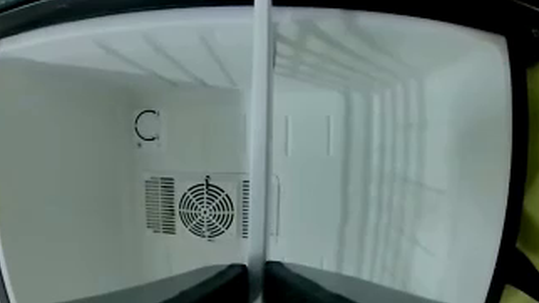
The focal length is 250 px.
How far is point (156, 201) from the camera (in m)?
0.355
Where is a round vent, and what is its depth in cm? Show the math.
Position in the image: (205, 206)
Edge pixels: (179, 210), (233, 210)
Size in the image = 233 − 179 = 54 px
Actual size ≈ 7.9 cm
Distance = focal length × actual size ÷ size in the image = 250 × 7.9 ÷ 54 = 36.6 cm
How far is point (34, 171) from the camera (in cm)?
19.9
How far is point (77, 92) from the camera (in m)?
0.253
